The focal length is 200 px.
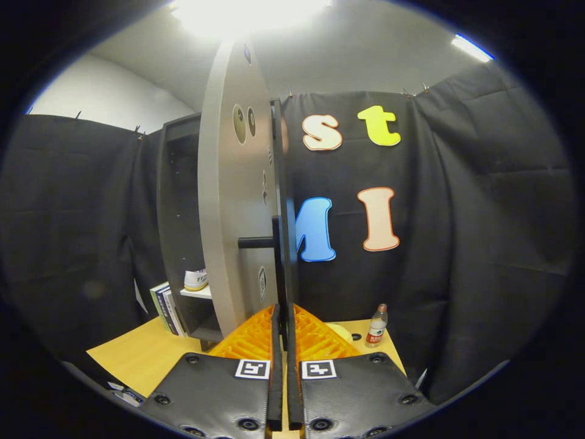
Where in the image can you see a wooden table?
(148, 356)

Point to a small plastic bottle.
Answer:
[378,326]

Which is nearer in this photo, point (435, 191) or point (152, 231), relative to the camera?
point (435, 191)

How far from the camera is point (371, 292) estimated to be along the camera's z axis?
579mm

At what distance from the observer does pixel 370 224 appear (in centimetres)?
58.2

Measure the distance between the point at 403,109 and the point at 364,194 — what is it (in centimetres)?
44.0

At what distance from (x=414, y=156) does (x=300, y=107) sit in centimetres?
44.0

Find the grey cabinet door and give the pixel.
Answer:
(231, 200)

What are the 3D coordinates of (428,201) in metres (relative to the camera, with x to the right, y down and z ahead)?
(0.448, -0.073, 0.545)

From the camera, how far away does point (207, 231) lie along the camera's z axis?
0.110m

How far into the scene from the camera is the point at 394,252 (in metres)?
0.570

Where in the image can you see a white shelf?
(197,294)

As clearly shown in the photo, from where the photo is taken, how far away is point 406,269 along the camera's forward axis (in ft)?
1.852

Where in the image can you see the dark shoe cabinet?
[176,200]

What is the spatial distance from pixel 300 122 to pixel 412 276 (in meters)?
0.705

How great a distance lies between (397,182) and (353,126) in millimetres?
258

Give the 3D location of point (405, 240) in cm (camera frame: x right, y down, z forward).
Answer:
(36.1, 7.3, 56.3)

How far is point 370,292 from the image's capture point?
0.579 metres

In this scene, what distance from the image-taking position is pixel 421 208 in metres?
0.553

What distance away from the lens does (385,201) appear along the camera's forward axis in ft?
1.891
